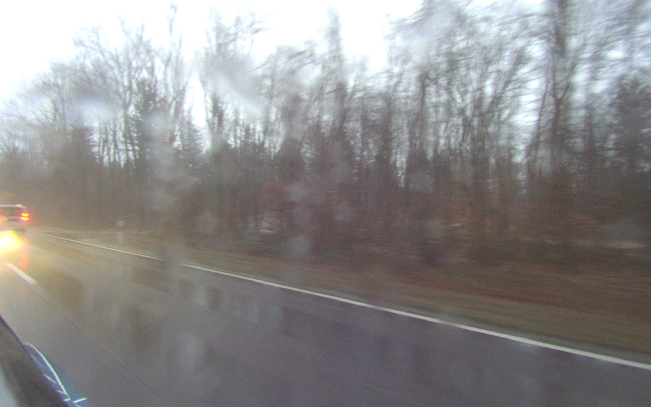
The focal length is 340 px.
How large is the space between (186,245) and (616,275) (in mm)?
19855

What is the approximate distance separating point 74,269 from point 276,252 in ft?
23.8

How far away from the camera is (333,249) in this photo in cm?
1755

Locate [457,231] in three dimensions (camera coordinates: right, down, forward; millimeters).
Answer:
(5307, 1115, 13129)

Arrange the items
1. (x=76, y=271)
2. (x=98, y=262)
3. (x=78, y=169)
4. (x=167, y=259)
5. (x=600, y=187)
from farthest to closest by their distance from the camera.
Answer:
(x=78, y=169) → (x=600, y=187) → (x=167, y=259) → (x=98, y=262) → (x=76, y=271)

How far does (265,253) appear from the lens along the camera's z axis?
14499mm

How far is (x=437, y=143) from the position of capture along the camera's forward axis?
1233 cm

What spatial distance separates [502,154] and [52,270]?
15711 mm

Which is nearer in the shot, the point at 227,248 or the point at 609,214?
the point at 227,248

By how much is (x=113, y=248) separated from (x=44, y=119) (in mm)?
45706

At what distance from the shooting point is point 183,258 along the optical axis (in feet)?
38.9

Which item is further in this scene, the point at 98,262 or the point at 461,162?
the point at 461,162

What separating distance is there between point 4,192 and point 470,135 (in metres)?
96.3

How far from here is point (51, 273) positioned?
8073mm

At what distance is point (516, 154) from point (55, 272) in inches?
609

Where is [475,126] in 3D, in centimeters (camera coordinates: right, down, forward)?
(665, -319, 1454)

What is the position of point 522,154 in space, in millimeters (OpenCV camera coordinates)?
(8411, -1933, 14091)

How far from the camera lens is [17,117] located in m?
54.0

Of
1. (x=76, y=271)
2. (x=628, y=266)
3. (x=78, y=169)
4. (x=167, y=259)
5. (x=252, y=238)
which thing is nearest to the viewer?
(x=76, y=271)

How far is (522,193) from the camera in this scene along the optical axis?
14.1 meters

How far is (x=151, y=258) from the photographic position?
36.3 ft

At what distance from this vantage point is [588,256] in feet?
46.5

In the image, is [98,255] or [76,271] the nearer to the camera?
[76,271]
